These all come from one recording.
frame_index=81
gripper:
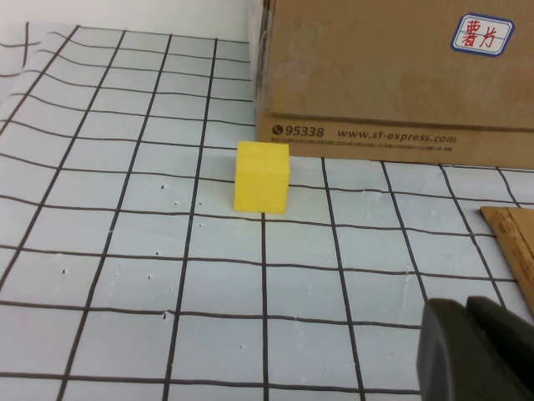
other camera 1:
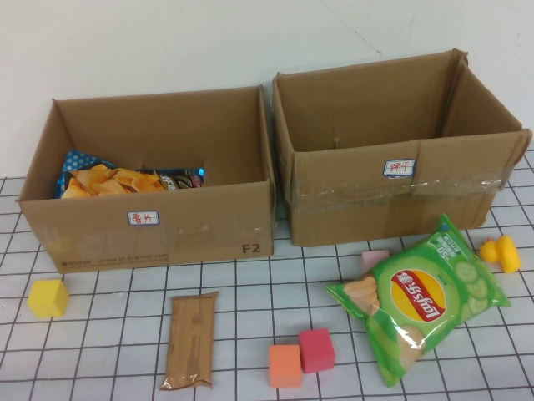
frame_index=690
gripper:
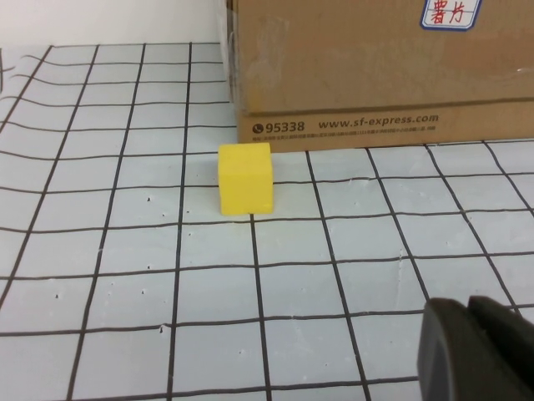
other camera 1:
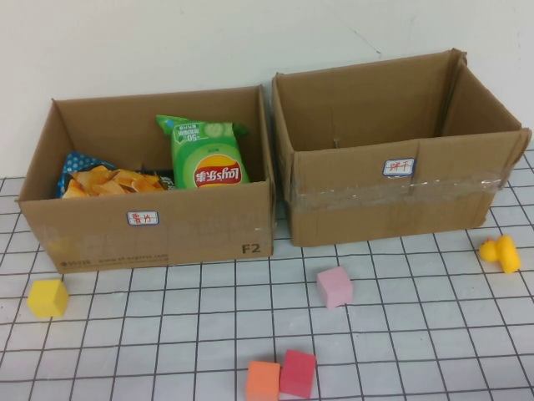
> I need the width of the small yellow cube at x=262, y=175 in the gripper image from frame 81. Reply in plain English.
Around 0.036 metres across.
